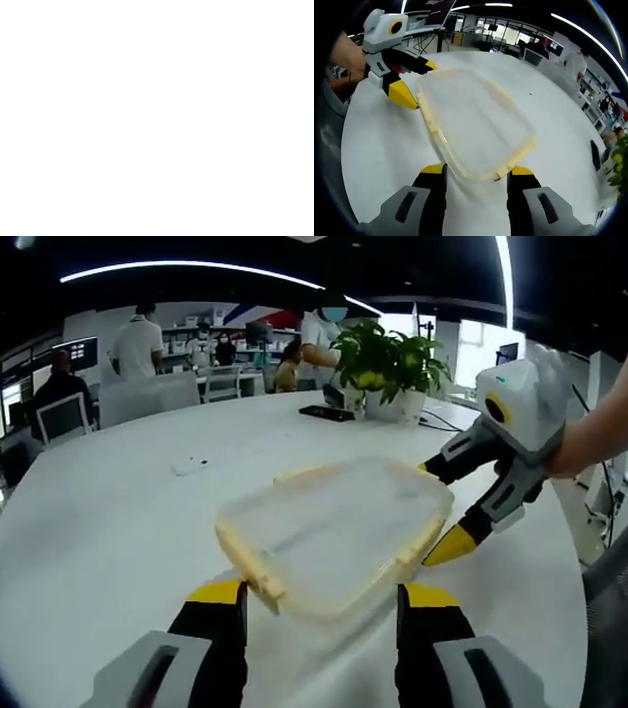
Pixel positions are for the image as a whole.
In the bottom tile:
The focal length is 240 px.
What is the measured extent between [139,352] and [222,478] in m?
2.256

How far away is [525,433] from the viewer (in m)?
0.121

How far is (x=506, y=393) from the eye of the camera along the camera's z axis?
4.82 inches

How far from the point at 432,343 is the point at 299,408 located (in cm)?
47.0

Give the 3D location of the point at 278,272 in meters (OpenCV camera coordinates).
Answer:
(-0.715, -3.724, 3.310)

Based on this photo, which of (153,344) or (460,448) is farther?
(153,344)

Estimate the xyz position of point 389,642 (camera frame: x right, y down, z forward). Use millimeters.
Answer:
(51, 119, 130)

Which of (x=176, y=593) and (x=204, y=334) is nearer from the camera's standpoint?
(x=176, y=593)

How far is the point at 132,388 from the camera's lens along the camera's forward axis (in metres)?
0.693

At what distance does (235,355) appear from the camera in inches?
160.79

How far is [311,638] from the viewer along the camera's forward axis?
0.441 ft

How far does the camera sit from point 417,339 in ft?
1.925

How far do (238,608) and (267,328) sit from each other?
4.900m

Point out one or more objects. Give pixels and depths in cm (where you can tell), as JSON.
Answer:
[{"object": "round white table", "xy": [90, 534]}, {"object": "potted plant", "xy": [390, 369], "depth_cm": 62.1}, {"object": "black phone", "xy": [328, 411], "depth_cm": 72.4}, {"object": "clear plastic container", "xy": [330, 534]}]

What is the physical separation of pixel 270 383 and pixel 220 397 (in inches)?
28.12

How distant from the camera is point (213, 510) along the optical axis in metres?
0.262

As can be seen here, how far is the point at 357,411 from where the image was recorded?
0.761 m

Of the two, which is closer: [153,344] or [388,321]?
[153,344]
